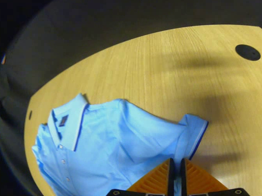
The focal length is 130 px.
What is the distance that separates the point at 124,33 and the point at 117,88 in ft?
0.545

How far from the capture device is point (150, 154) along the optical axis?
139 millimetres

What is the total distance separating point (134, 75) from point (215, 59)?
0.440 feet

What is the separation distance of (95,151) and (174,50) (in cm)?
23.6

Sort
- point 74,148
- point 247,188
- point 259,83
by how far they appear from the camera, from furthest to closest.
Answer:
point 74,148, point 259,83, point 247,188

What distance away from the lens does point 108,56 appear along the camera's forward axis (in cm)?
27.9

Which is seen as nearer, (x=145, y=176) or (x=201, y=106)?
(x=145, y=176)

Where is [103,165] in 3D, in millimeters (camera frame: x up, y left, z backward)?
(-113, 53, -165)

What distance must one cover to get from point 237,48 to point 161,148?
223 millimetres

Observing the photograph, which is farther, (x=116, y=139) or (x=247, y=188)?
(x=116, y=139)

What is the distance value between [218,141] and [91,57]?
36.6 cm

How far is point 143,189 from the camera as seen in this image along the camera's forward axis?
0.245 feet

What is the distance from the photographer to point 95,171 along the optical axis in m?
0.167

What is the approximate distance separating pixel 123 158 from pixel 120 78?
0.475ft

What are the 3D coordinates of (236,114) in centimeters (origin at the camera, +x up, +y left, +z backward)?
(-2.0, -11.8, -10.3)

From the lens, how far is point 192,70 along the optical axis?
0.160 meters

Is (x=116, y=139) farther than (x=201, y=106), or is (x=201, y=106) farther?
(x=116, y=139)

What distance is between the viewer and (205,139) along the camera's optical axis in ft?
0.362

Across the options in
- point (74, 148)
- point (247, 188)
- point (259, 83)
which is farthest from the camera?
point (74, 148)

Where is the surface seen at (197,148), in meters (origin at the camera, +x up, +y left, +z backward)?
(-0.064, -0.069, -0.111)

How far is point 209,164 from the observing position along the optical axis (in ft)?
0.310

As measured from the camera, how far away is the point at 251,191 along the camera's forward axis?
0.047m

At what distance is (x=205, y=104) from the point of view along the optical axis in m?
0.128
